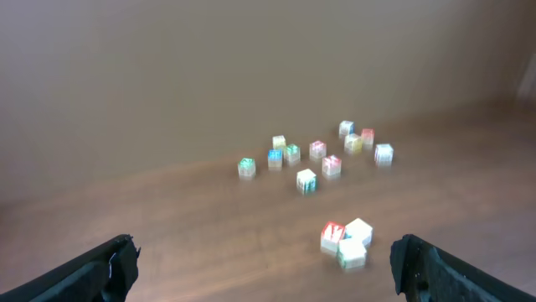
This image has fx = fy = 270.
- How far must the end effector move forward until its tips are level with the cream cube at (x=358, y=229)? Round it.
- ~26 centimeters.
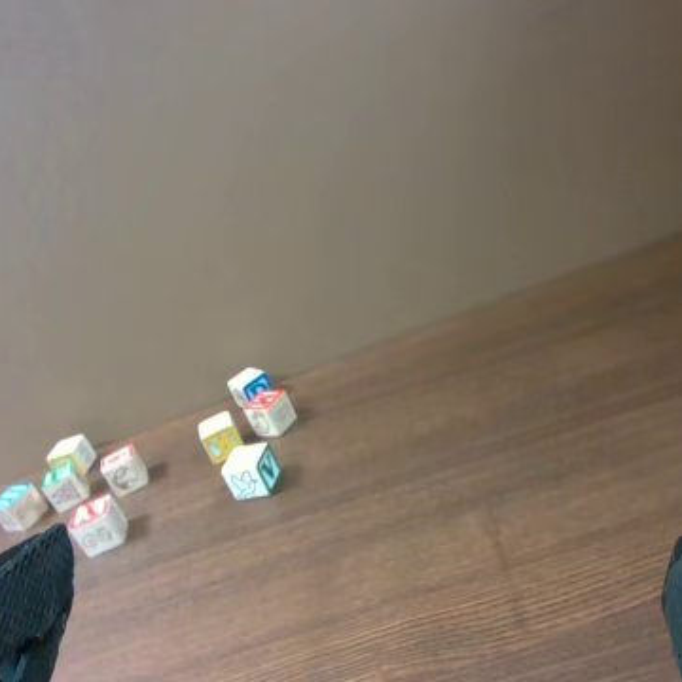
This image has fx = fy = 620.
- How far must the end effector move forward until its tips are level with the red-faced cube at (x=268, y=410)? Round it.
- ~39 centimeters.
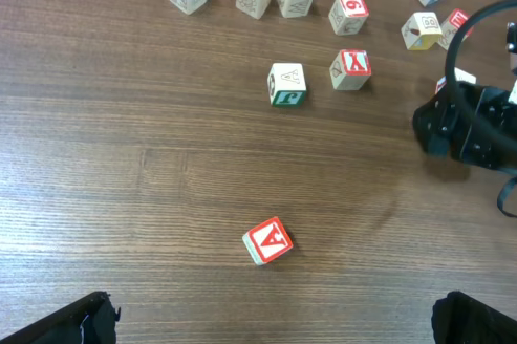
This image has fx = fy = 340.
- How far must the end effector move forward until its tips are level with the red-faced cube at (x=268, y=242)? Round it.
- ~16 centimeters.
